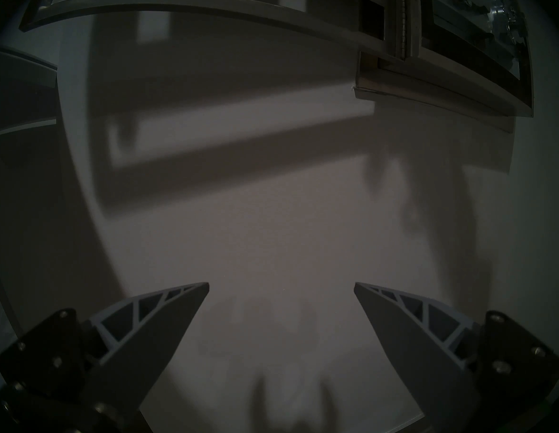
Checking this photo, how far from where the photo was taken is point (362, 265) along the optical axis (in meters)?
0.29

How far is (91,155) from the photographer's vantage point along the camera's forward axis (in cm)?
17.9

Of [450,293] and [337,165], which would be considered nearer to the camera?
[337,165]

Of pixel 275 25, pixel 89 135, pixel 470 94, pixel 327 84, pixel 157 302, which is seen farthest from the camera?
pixel 470 94

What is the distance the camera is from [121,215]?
20.0cm

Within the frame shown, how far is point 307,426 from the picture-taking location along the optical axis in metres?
0.36

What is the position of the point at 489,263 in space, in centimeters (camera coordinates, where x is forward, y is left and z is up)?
(39.4, -41.9, -9.3)

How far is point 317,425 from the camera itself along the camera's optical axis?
36.8cm

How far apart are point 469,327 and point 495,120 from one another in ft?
1.38

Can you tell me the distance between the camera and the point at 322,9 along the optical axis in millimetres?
198

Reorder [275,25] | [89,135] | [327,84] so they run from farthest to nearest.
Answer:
[327,84]
[89,135]
[275,25]

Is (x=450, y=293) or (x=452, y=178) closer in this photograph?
(x=452, y=178)

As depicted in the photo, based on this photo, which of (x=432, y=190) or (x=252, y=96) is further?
(x=432, y=190)

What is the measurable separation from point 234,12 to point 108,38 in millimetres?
120

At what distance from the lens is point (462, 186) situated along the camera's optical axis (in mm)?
312

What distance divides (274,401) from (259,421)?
0.185 feet

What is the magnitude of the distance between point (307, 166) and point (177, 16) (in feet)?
0.60

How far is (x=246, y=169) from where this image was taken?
0.726 feet

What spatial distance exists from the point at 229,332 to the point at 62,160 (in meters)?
0.25

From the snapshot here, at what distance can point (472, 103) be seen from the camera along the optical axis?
27.8cm

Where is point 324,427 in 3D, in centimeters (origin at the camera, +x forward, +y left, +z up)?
(37.7, -8.6, -40.6)

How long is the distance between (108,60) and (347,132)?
23.4cm

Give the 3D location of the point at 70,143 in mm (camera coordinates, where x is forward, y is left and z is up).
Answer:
(171, 182, 64)
